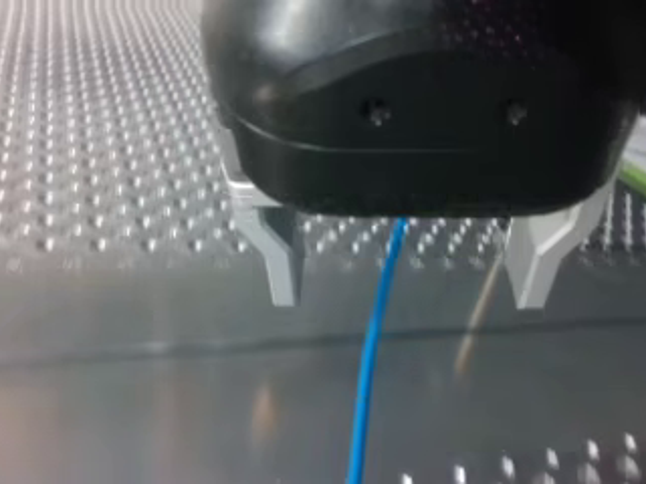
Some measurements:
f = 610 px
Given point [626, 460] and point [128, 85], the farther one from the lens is point [128, 85].
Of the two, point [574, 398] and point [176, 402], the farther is point [574, 398].
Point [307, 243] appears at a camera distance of 0.308 metres.
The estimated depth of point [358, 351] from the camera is 0.241 metres.
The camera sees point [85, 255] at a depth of 0.259 metres.
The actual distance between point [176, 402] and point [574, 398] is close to 0.156 metres.
